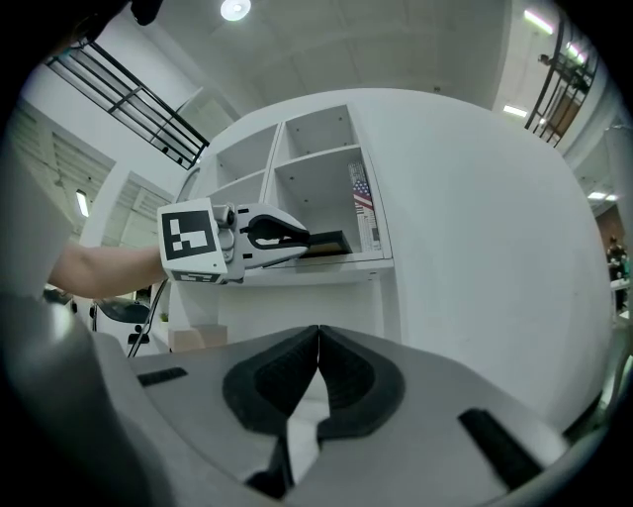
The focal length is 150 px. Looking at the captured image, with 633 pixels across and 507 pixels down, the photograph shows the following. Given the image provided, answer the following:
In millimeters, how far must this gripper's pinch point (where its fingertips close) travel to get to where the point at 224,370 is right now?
71

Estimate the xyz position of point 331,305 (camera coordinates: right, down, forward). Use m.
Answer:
(0.050, 0.186, 0.510)

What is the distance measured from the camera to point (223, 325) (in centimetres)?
59.4

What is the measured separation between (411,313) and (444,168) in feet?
2.00

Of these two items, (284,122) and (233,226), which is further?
(284,122)

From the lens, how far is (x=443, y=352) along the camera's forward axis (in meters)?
0.34

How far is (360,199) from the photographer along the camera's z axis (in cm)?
31.8

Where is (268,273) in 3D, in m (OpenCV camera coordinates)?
(-0.106, 0.045, 0.311)

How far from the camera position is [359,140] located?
34.7 cm

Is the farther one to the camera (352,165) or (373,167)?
(352,165)

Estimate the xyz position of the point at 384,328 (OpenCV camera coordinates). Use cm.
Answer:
(21.2, 24.1, 42.5)

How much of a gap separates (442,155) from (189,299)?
1255 millimetres

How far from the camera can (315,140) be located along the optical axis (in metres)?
0.60

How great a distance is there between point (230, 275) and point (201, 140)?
11.762 ft

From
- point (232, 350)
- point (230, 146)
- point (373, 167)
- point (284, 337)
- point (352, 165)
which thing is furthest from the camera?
point (230, 146)

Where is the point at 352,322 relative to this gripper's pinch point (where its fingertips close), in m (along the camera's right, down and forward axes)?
(0.126, 0.183, 0.368)

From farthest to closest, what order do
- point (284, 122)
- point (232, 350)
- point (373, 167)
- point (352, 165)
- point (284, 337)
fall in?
point (284, 122), point (352, 165), point (373, 167), point (284, 337), point (232, 350)

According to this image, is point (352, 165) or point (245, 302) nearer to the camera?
point (352, 165)

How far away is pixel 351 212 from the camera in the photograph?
0.56 m

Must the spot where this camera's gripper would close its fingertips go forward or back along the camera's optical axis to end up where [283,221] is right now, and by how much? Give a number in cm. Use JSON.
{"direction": "forward", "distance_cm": 11.5}

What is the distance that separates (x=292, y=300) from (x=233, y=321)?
32.4cm

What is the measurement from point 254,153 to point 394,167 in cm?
68.5

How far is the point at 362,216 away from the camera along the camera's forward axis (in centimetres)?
30.5

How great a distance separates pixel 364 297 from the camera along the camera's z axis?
0.48 m

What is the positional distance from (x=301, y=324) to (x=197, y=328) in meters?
0.41

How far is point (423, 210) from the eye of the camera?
47.7 centimetres

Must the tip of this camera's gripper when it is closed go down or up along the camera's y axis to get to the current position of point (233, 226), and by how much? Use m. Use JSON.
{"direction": "up", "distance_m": 0.088}
